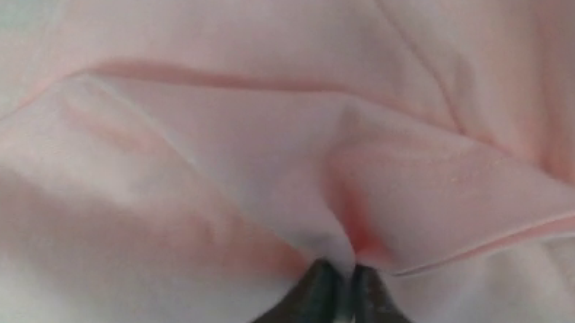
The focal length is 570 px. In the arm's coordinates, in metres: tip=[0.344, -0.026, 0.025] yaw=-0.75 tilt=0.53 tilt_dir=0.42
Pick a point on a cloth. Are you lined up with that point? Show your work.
Cloth: at (508, 82)
Going straight down, the gripper lands at: (339, 263)
Error right in the image ≈ 0.045 m
Error up in the image ≈ 0.047 m
Image right, in the arm's axes = (cos(yaw), sin(yaw)) = (cos(-0.75), sin(-0.75)) = (0.732, -0.682)
Image up, in the arm's axes = (-sin(yaw), cos(yaw)) = (0.682, 0.732)
Move = error right · image right + error up · image up = 0.045 · (0.732, -0.682) + 0.047 · (0.682, 0.732) = (0.065, 0.004) m
Target = tip + move = (0.344, -0.026) + (0.065, 0.004) = (0.409, -0.022) m
Length of the move = √(0.065² + 0.004²) = 0.065 m
Lined up (within 0.02 m)? 0.065 ≥ 0.02, so no
